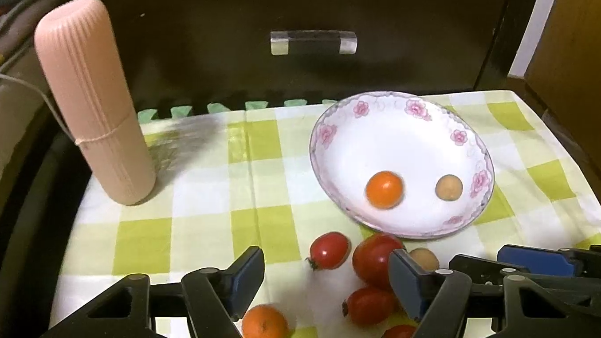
Where should a text box go to avoid covering the brown round fruit at (x=449, y=188), right or left? Return JSON.
Answer: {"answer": "left"}
Would rotating the camera to the right push the brown round fruit at (x=449, y=188) further from the centre of view? Return JSON.
Answer: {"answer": "no"}
The arm nudges the pink ribbed cylinder at (x=74, y=40) directly toward the orange fruit at (x=385, y=188). In which image direction does the pink ribbed cylinder at (x=74, y=40) move, right or left? Return JSON.
Answer: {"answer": "right"}
If a finger tracing straight across the picture must touch the pink ribbed cylinder at (x=74, y=40) before the large tomato at (x=370, y=258), does it start from the left or right? Return JSON.
Answer: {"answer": "left"}
